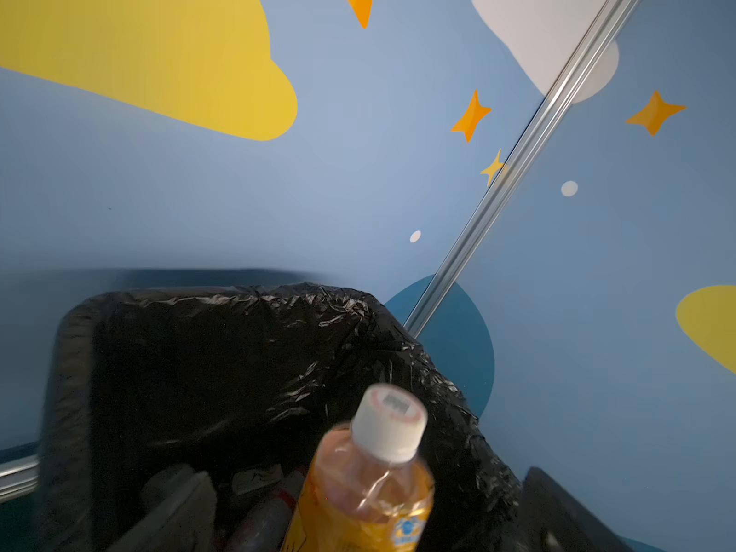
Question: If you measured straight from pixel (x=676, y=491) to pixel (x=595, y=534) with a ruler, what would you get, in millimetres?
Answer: approx 670 mm

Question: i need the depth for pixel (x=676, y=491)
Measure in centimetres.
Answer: Pixel (x=676, y=491) sits about 47.6 cm away.

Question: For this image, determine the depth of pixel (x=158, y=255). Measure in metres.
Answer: Somewhere near 0.319 m.

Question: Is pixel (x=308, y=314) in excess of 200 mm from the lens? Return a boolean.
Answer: true

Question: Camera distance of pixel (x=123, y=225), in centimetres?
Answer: It's roughly 28.4 cm from the lens.

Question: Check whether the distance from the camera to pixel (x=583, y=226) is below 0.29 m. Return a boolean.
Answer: false

